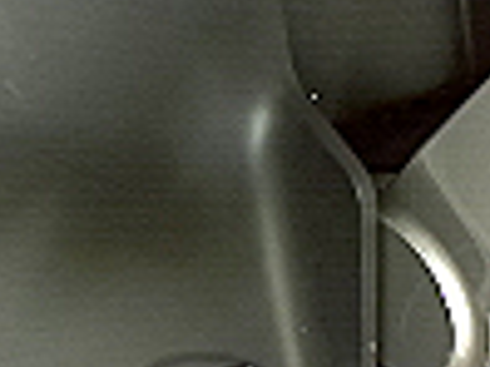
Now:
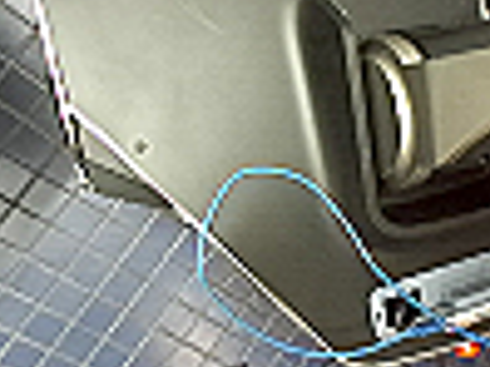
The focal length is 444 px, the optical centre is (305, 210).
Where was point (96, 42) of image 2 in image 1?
out of view
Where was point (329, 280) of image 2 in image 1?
out of view
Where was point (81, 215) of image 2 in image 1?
out of view
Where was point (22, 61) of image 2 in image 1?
out of view
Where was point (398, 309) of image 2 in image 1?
out of view
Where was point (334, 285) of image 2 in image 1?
out of view
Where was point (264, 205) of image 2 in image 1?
out of view
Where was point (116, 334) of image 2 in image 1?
out of view
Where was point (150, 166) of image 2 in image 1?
out of view
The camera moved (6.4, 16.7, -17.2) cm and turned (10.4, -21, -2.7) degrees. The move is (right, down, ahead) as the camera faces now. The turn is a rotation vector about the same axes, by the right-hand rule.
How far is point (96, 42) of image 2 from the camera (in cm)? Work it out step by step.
In image 1: out of view, so can't triangulate
Depth ~ 33.4 cm
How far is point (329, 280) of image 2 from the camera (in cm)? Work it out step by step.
In image 1: out of view, so can't triangulate
Depth ~ 40.7 cm
